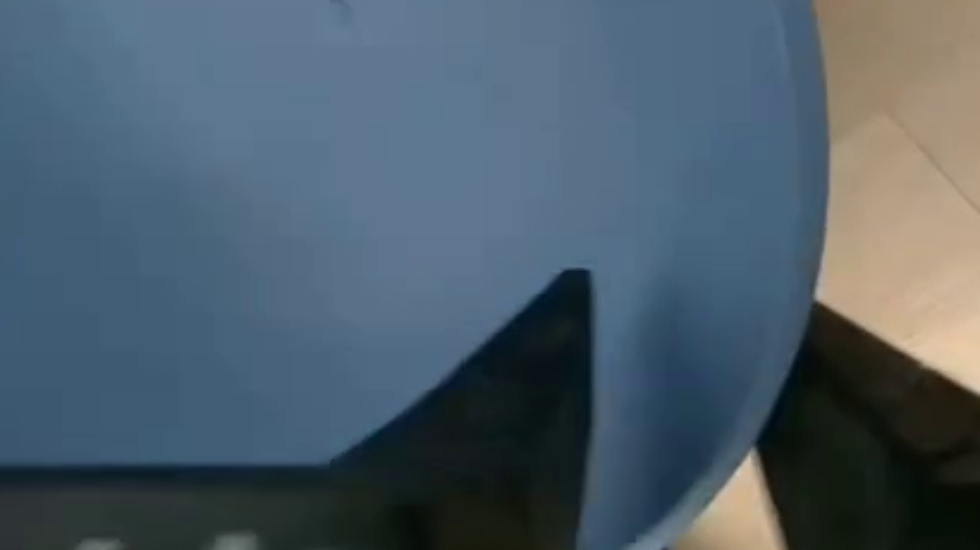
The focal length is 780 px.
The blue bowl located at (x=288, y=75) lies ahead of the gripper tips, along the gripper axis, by 2 in.
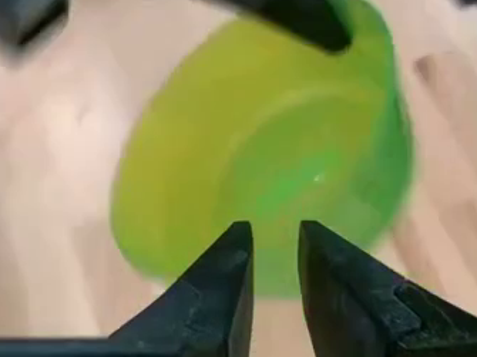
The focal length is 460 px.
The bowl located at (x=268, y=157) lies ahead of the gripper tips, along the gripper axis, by 4 in.
